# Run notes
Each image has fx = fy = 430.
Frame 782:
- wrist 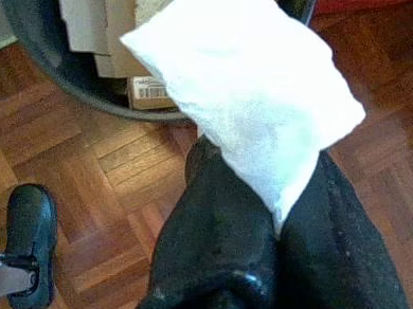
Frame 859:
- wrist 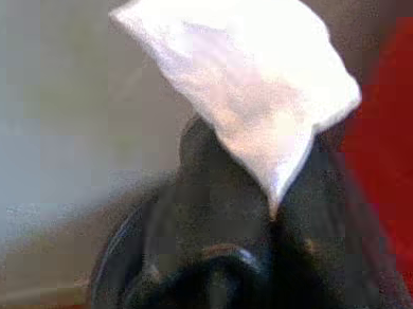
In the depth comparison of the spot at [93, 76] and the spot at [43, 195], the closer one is the spot at [93, 76].
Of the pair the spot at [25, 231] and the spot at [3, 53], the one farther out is the spot at [25, 231].
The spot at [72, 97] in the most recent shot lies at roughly 35.0 cm from the camera.
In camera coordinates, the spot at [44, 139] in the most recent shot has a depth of 38.1 cm.
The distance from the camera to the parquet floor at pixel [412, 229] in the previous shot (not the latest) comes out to 67.3 cm.
